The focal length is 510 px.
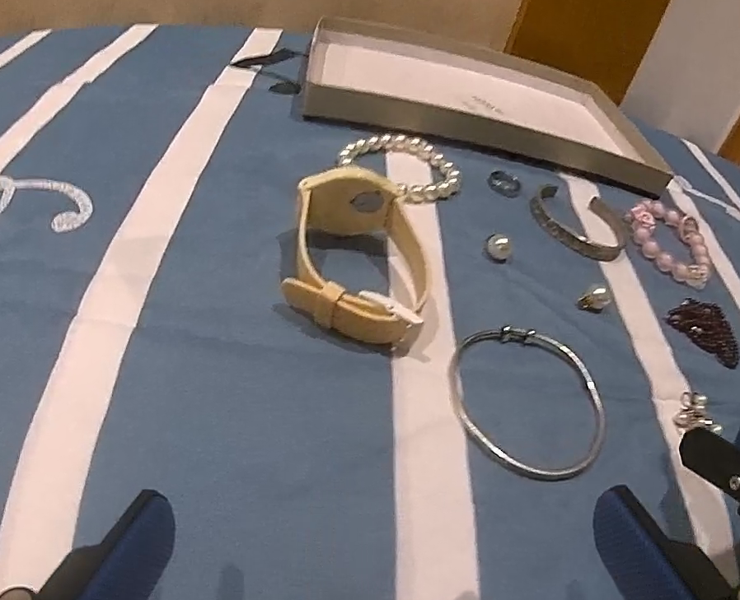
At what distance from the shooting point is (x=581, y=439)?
7.54 inches

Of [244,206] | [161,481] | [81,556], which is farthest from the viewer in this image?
[244,206]

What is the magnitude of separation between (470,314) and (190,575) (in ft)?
0.526

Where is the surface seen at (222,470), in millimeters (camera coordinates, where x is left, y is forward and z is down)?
(49, 155, 55)

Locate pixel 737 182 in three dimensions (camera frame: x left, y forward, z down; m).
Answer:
(-0.462, 0.509, -0.165)

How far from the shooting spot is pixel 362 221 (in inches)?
9.23

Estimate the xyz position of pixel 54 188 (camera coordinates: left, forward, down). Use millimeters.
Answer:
(173, 235, -66)

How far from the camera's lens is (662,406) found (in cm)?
21.4

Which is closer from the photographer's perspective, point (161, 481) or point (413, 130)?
point (161, 481)

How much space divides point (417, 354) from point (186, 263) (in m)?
0.109

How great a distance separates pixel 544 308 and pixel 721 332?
0.135m

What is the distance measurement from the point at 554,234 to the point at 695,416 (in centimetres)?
13.5

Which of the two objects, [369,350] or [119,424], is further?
[369,350]

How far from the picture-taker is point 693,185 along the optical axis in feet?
1.435

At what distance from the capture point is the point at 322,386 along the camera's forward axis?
18.6 cm

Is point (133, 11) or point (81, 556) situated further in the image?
point (133, 11)

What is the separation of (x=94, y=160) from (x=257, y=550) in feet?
0.781

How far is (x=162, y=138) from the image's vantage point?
283mm

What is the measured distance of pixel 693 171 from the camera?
468 mm

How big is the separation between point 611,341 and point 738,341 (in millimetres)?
124

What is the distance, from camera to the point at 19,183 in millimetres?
235

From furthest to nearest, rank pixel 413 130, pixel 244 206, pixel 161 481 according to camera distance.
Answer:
pixel 413 130
pixel 244 206
pixel 161 481

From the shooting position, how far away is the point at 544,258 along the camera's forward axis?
0.272 m
